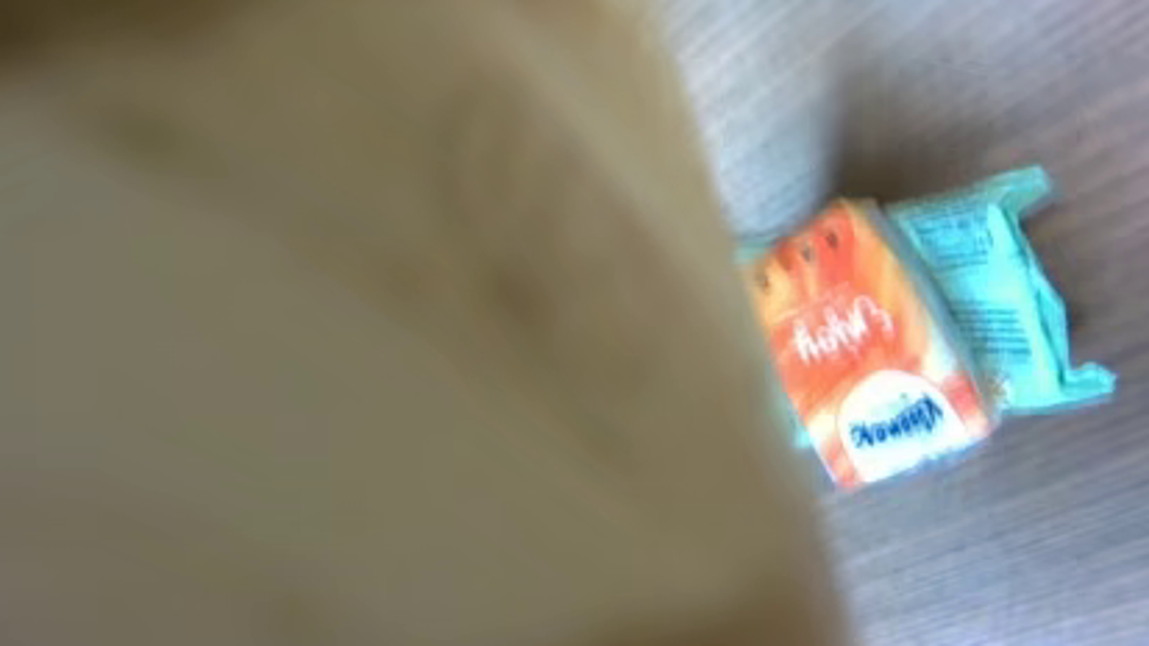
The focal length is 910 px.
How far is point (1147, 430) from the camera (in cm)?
27.5
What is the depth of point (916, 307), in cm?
26.2
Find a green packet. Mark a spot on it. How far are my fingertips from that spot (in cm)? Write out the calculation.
Where the fingertips would meet: pixel (443, 532), depth ≈ 9.5 cm
Green packet: pixel (958, 226), depth ≈ 27.2 cm
Forward = object depth - fingertip depth = 27.2 - 9.5 = 17.7 cm
Right of the fingertips ≈ 15.5 cm
Down from the fingertips ≈ -2.7 cm
Straight-line distance = sqrt(forward^2 + right^2 + down^2) = sqrt(17.7^2 + 15.5^2 + (-2.7)^2) = 23.7 cm
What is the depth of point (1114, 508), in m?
0.281
